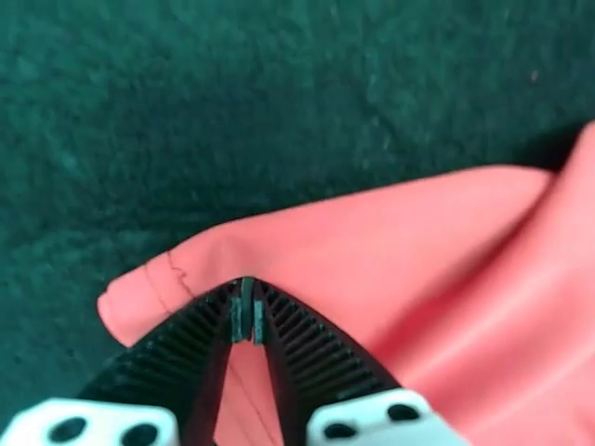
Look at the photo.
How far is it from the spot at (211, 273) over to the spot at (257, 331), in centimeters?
2.5 centimeters
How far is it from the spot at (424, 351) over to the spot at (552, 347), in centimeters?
4.3 centimeters
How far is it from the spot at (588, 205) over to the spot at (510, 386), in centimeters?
6.4 centimeters
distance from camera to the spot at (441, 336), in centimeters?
13.9 centimeters
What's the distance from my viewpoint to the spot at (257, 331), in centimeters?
11.4 centimeters
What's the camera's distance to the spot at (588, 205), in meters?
0.133 meters
